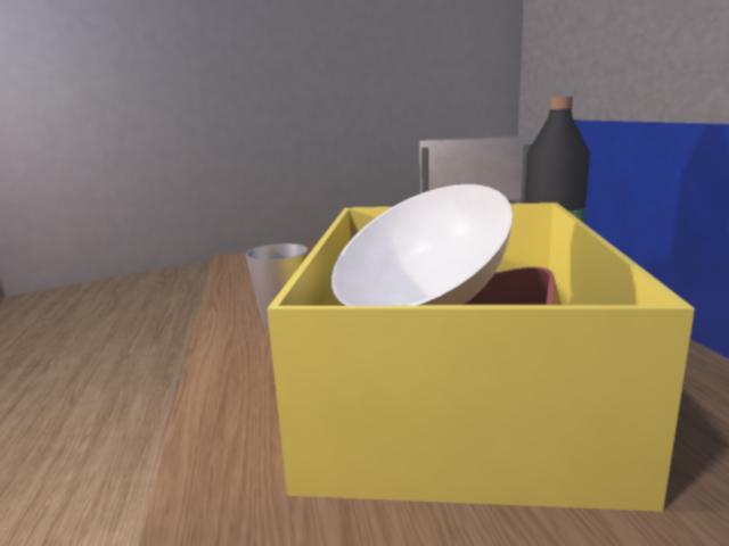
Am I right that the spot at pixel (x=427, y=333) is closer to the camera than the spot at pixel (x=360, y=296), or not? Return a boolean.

True

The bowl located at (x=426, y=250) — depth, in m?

0.576 m.

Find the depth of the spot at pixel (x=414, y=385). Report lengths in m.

0.401 m.

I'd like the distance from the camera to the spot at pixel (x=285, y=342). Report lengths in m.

0.402 m.

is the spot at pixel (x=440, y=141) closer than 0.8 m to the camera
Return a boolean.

False

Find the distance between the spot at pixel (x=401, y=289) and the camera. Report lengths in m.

0.552 m.

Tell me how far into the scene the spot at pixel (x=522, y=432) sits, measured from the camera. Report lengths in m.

0.403 m.

